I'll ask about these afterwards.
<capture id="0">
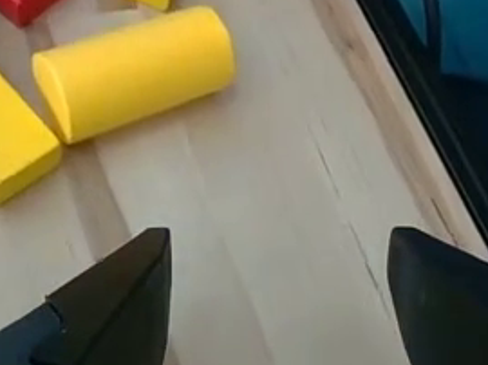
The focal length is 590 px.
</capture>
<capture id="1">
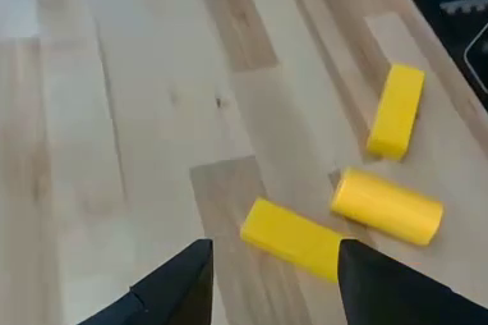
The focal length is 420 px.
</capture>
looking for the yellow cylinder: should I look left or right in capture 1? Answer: right
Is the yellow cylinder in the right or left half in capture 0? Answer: left
